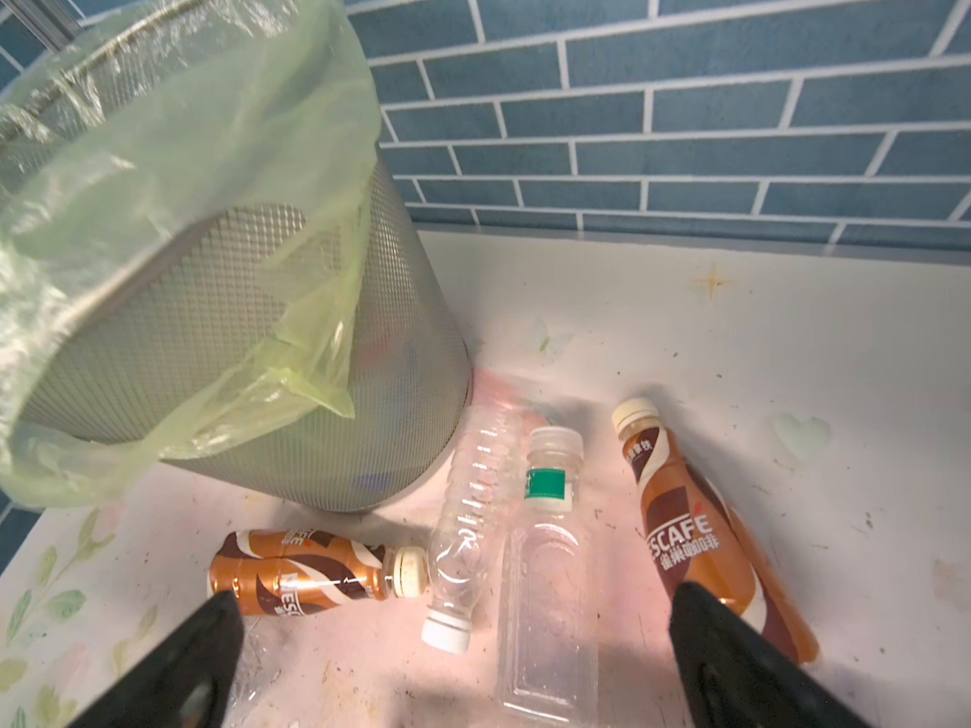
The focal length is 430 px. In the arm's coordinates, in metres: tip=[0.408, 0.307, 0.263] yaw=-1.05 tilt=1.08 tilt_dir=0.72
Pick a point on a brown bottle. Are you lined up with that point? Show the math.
Brown bottle: pixel (704, 549)
Spot straight below the gripper: (564, 643)
Gap right in the image ≈ 0.086 m
Gap up in the image ≈ 0.041 m
Image right, in the arm's axes = (cos(yaw), sin(yaw)) = (cos(-1.05), sin(-1.05)) = (0.498, -0.867)
Image up, in the arm's axes = (-sin(yaw), cos(yaw)) = (0.867, 0.498)
Move = gap right × image right + gap up × image up = 0.086 × (0.498, -0.867) + 0.041 × (0.867, 0.498) = (0.078, -0.054) m
Goal = tip + move = (0.408, 0.307) + (0.078, -0.054) = (0.486, 0.253) m
Length of the move = √(0.078² + (-0.054)²) = 0.095 m
Lined up (within 0.02 m)? 0.095 ≥ 0.02, so no
